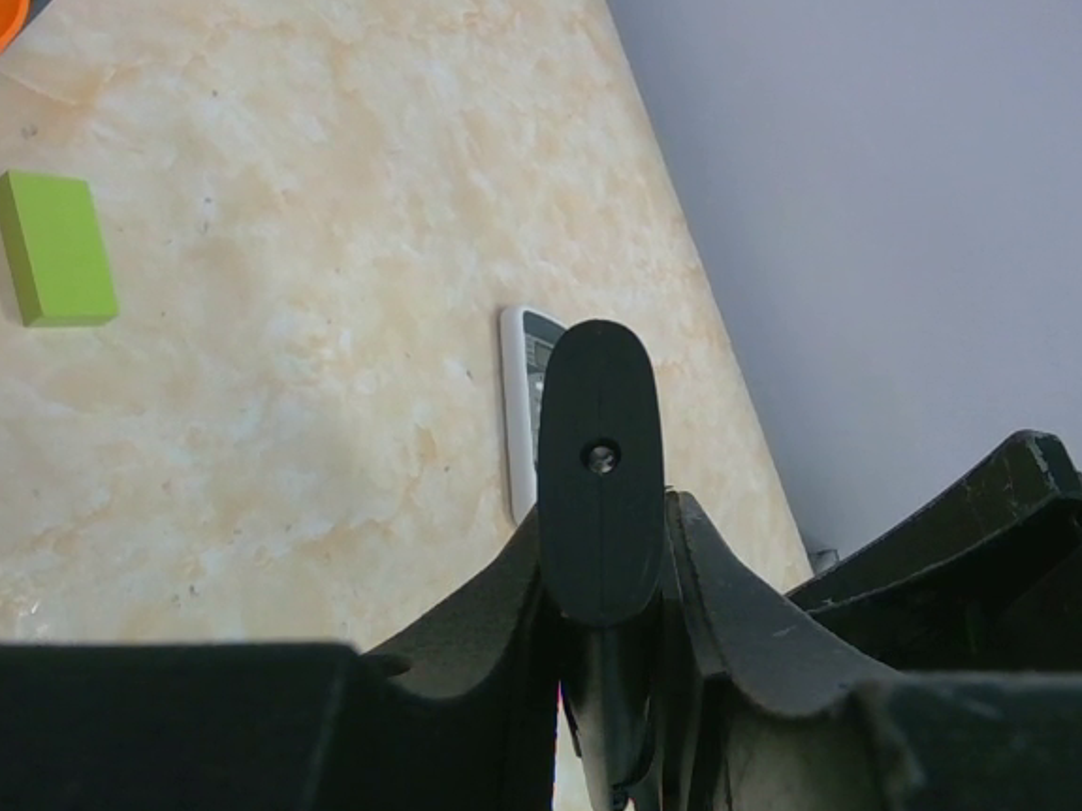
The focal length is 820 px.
Q: The green block — depth?
A) 177.9cm
B) 95.1cm
C) 50.8cm
D) 27.2cm
A: D
